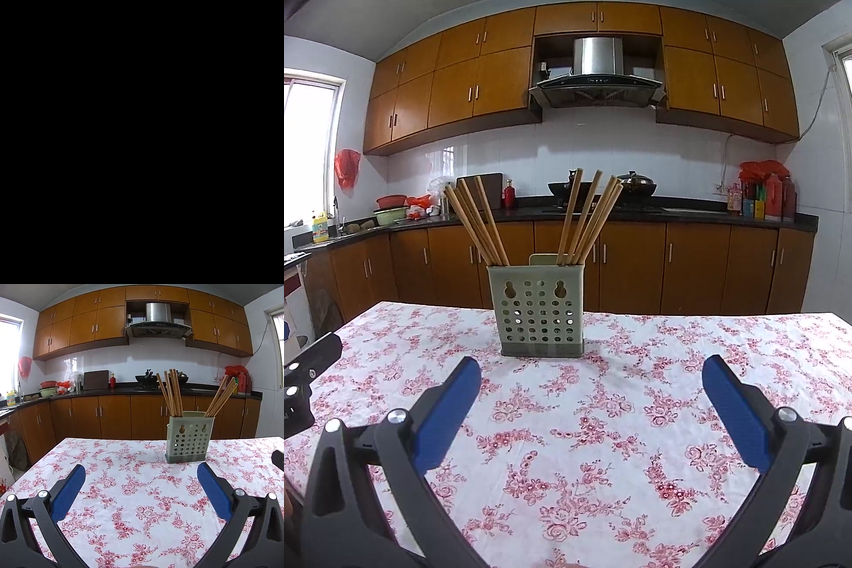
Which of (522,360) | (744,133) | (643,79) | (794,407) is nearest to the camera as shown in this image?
(794,407)

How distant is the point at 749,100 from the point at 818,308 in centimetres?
156.3

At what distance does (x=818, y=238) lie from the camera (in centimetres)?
122.6

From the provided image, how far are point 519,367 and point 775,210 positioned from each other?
1977mm

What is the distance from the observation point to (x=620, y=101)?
1.60 m

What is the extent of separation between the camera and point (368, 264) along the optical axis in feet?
4.71

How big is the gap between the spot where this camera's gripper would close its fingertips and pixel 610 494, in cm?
15.4

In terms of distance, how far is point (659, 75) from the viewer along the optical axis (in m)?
1.42

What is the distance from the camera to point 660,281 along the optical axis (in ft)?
5.00

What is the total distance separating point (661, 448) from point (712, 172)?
213.4 cm

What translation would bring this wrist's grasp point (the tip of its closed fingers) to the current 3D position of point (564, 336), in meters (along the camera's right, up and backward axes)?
(-0.019, -0.040, -0.258)

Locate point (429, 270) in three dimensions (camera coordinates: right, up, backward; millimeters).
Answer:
(-958, 89, -1681)

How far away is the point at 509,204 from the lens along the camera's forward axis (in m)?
1.98

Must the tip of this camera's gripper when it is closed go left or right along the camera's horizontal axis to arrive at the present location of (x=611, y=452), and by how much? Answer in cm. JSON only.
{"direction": "right", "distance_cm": 2.6}

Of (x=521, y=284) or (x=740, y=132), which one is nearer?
(x=521, y=284)

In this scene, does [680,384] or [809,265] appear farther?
[809,265]

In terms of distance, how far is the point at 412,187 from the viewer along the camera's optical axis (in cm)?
210.2

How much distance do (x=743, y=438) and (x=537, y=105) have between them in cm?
209.2

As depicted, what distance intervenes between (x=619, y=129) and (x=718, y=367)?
2.10 meters

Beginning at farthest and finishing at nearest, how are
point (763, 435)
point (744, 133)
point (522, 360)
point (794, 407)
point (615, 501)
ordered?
point (744, 133) > point (522, 360) > point (794, 407) > point (615, 501) > point (763, 435)

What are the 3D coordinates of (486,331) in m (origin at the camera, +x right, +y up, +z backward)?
(-0.149, -0.085, -0.469)

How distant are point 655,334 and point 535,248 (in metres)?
1.19

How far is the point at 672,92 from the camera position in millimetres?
1323

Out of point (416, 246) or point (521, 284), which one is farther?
point (416, 246)

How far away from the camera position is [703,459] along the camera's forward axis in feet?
0.65

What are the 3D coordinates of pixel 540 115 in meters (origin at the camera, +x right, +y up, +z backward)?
(-0.236, 1.269, -1.739)

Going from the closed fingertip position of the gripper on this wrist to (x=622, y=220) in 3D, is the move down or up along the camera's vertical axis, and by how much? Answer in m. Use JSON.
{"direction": "up", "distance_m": 0.389}
